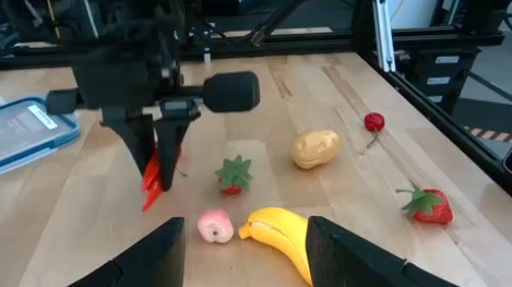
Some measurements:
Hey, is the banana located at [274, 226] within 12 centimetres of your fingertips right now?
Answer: no
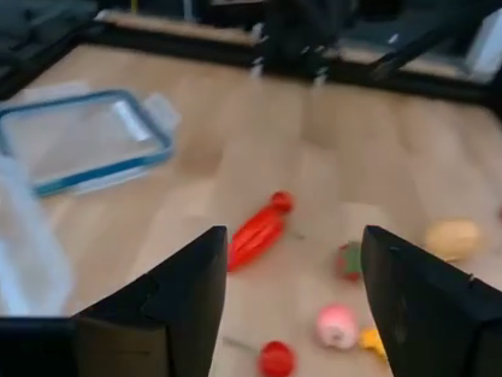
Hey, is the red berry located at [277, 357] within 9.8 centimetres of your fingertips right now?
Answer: no
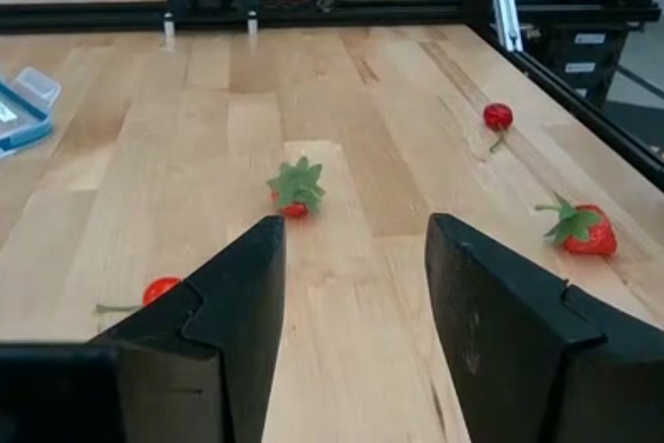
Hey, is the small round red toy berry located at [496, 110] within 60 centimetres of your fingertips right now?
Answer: yes
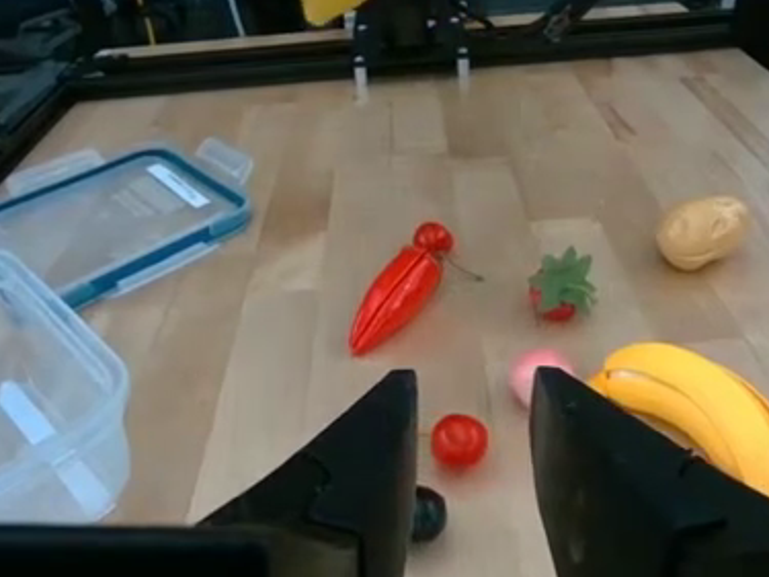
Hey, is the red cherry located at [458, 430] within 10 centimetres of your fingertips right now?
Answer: no
